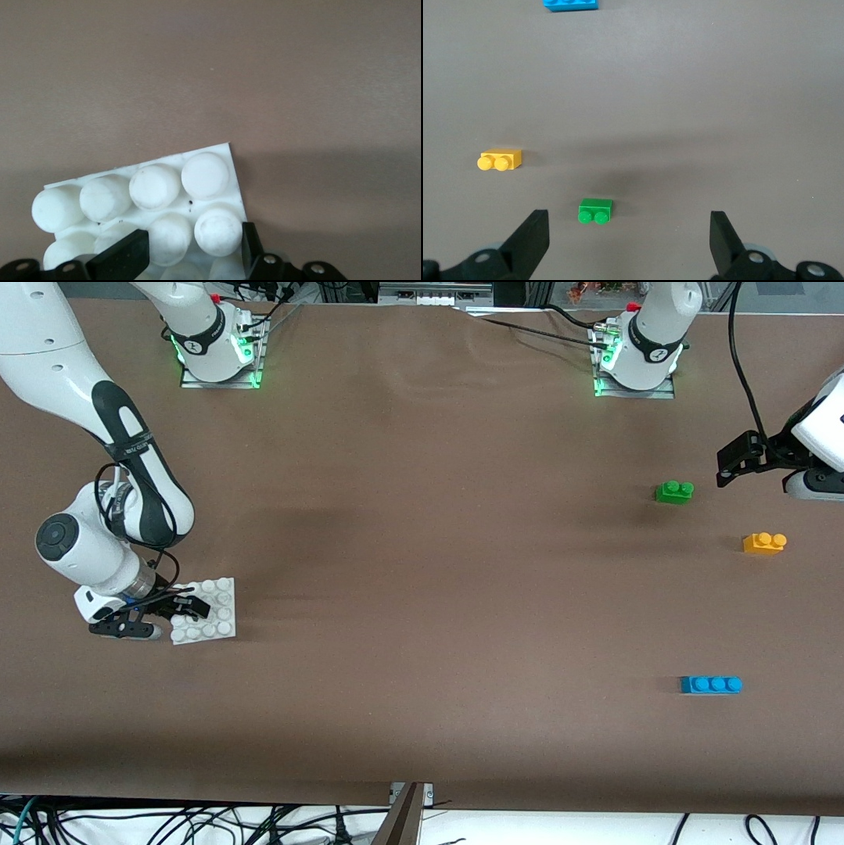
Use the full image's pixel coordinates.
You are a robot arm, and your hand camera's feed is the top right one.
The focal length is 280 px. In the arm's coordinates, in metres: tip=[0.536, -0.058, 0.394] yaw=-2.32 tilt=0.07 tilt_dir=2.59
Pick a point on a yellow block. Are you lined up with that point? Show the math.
Yellow block: pixel (499, 162)
Where the gripper would land: (640, 113)
Gap right in the picture: about -0.267 m
Gap up in the picture: about -0.077 m
Picture right, in the arm's axes = (cos(yaw), sin(yaw)) = (cos(-2.32), sin(-2.32)) = (-0.681, -0.732)
Picture up, in the arm's axes = (-sin(yaw), cos(yaw)) = (0.732, -0.681)
Move = gap right * picture right + gap up * picture up = -0.267 * (-0.681, -0.732) + (-0.077) * (0.732, -0.681) = (0.125, 0.248) m
Goal = tip + move = (0.536, -0.058) + (0.125, 0.248) = (0.661, 0.190) m
Distance to move = sqrt(0.125^2 + 0.248^2) = 0.278 m
Lined up (within 0.02 m)? 0.278 >= 0.02, so no
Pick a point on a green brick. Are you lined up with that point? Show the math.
Green brick: pixel (595, 211)
Where the gripper would land: (640, 113)
Gap right in the picture: about -0.094 m
Gap up in the picture: about -0.186 m
Picture right, in the arm's axes = (cos(yaw), sin(yaw)) = (cos(-2.32), sin(-2.32)) = (-0.681, -0.732)
Picture up, in the arm's axes = (-sin(yaw), cos(yaw)) = (0.732, -0.681)
Move = gap right * picture right + gap up * picture up = -0.094 * (-0.681, -0.732) + (-0.186) * (0.732, -0.681) = (-0.072, 0.195) m
Goal = tip + move = (0.536, -0.058) + (-0.072, 0.195) = (0.464, 0.137) m
Distance to move = sqrt((-0.072)^2 + 0.195^2) = 0.208 m
Lined up (within 0.02 m)? 0.208 >= 0.02, so no
